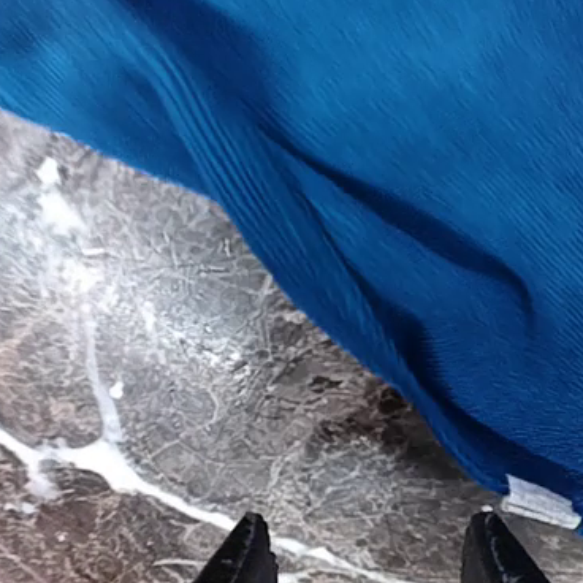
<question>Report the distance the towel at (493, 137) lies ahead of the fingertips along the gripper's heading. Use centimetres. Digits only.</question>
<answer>3.9</answer>
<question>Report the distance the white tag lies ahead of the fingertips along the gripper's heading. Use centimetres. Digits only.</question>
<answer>2.2</answer>
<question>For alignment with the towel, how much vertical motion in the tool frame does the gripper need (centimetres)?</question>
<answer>6.6 up</answer>
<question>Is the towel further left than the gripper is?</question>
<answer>No.</answer>
